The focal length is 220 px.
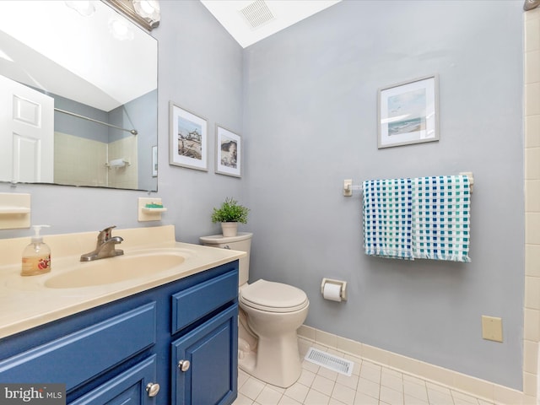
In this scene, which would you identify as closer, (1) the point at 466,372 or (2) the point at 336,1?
(1) the point at 466,372

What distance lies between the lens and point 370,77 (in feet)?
4.80

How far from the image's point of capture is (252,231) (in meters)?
1.92

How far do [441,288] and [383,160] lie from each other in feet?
2.67

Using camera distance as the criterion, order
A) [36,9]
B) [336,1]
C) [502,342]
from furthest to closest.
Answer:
1. [336,1]
2. [502,342]
3. [36,9]

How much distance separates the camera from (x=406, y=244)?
1.28 meters

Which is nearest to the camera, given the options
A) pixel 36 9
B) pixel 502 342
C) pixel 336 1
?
pixel 36 9

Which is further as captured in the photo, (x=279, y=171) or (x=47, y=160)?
(x=279, y=171)

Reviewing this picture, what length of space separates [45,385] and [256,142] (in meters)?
1.75

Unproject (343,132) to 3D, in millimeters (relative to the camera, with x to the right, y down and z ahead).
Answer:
(515, -491, 1548)

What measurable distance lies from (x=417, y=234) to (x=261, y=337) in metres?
1.09

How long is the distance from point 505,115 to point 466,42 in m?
0.46

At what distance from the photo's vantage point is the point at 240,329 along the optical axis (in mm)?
1465

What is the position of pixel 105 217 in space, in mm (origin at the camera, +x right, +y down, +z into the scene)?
(-794, 71, 1069)

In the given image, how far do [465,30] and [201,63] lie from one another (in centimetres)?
161

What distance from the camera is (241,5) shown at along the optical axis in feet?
5.19

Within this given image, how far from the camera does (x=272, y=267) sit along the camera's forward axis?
1.81 metres

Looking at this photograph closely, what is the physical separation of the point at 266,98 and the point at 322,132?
61cm

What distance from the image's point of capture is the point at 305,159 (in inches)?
66.4

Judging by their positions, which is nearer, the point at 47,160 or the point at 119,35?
the point at 47,160

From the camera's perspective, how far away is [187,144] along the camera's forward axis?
4.78 ft

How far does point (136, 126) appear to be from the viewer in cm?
120

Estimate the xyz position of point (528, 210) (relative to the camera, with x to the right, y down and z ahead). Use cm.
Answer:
(128, 4, 110)
